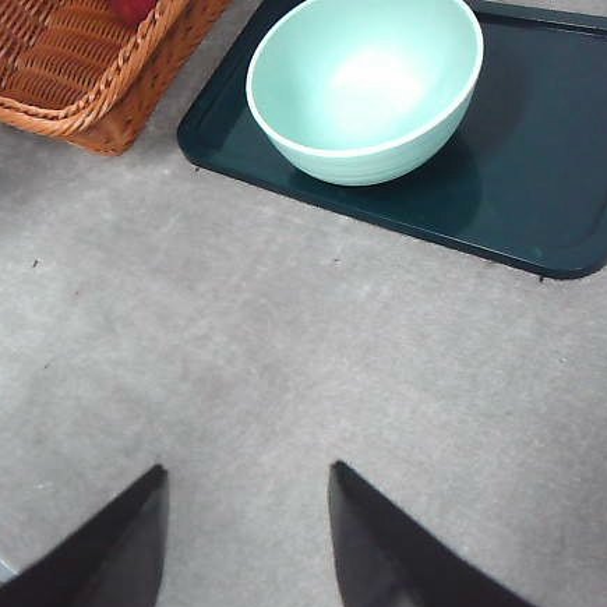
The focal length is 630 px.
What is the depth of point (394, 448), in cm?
29.6
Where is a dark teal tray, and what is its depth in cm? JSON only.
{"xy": [536, 184], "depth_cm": 32.8}
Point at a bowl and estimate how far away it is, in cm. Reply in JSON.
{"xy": [360, 84], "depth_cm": 38.1}
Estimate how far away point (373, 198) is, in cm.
35.4
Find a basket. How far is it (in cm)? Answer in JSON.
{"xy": [56, 69], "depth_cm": 47.2}
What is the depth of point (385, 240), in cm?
34.5
